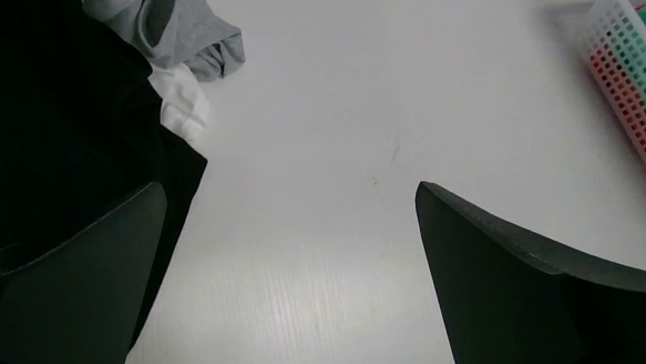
Prompt: How far am I from the black cloth at (78, 134), measured at the fingertips (inches)?
Response: Approx. 10.3 inches

